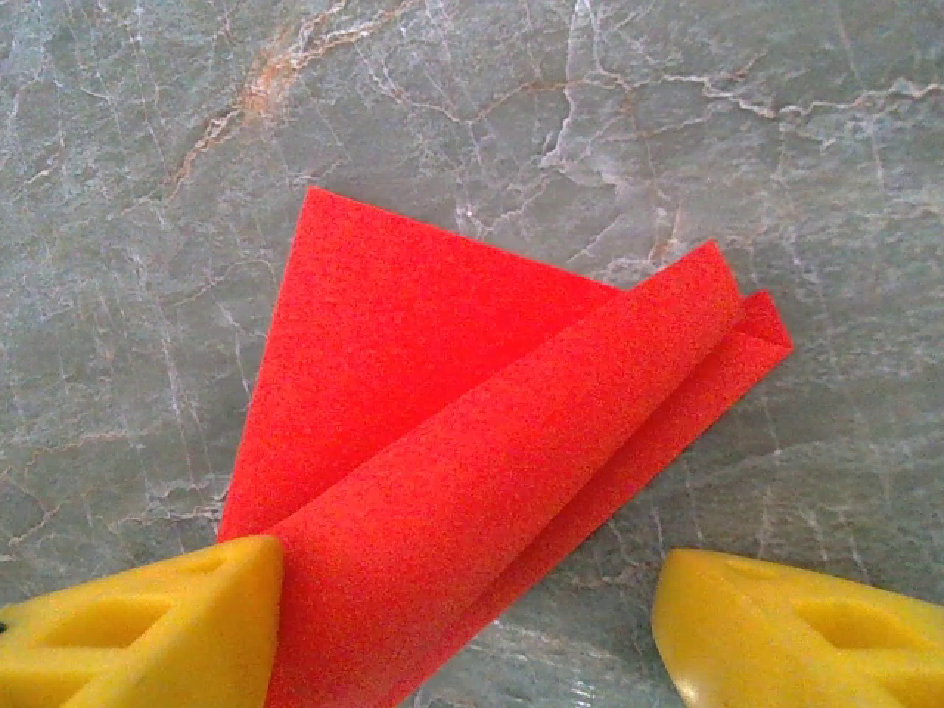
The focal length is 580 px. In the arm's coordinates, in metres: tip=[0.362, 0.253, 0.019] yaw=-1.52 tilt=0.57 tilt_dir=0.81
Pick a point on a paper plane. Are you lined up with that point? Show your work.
Paper plane: pixel (487, 472)
Where the gripper would land: (480, 566)
Offset right in the image ≈ 0.005 m
Offset up in the image ≈ 0.019 m
Image right, in the arm's axes = (cos(yaw), sin(yaw)) = (cos(-1.52), sin(-1.52)) = (0.051, -0.999)
Image up, in the arm's axes = (-sin(yaw), cos(yaw)) = (0.999, 0.051)
Move = offset right * image right + offset up * image up = 0.005 * (0.051, -0.999) + 0.019 * (0.999, 0.051) = (0.019, -0.004) m
New position = tip + move = (0.362, 0.253) + (0.019, -0.004) = (0.381, 0.249) m
Length of the move = sqrt(0.019^2 + (-0.004)^2) = 0.019 m
Lined up (within 0.02 m)? 0.019 < 0.02, so yes
